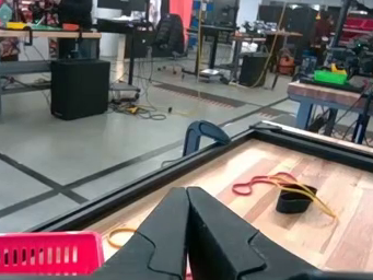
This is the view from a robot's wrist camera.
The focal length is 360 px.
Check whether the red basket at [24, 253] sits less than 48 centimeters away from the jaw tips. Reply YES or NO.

YES

